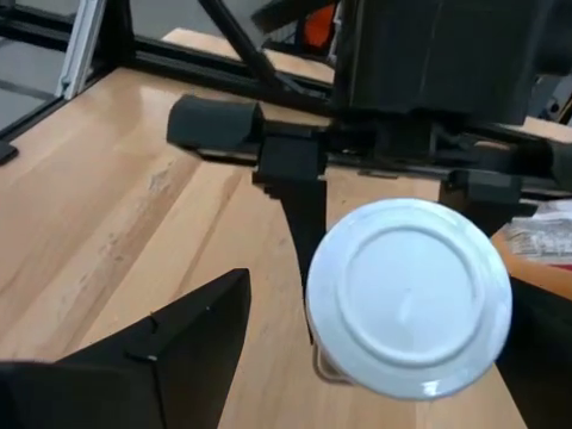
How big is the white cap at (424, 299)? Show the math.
Real size ≈ 4.1 cm
Endpoints: (306, 299), (510, 299)
Apparent size = 510 - 306 = 204 px
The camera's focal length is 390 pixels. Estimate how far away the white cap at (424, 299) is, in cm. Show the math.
Distance from the camera = focal length * real size / apparent size = 390 * 4.1 / 204 = 7.8 cm
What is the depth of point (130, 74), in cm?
52.8
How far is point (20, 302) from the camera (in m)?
0.270
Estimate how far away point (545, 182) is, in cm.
14.8
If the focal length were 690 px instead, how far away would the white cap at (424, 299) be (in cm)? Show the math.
Distance from the camera = focal length * real size / apparent size = 690 * 4.1 / 204 = 13.9 cm
